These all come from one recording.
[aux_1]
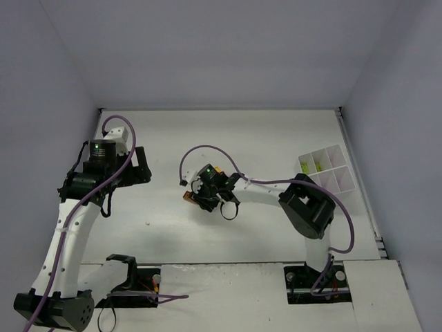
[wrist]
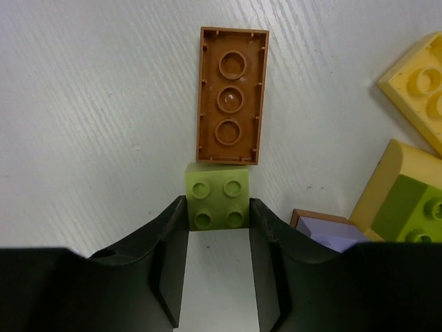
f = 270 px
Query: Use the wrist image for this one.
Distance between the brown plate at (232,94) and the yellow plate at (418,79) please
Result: 8.8cm
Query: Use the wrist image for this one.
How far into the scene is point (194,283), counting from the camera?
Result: 16.5cm
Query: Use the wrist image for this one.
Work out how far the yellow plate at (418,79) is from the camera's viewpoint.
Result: 12.7cm
